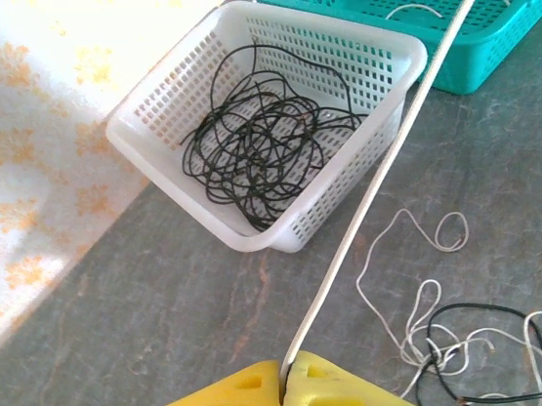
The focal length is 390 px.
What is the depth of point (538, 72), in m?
0.41
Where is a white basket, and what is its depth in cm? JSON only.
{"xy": [380, 62], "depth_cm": 40.3}
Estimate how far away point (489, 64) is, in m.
0.41
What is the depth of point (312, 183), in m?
0.33
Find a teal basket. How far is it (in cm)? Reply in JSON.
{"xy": [495, 26], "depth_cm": 32.9}
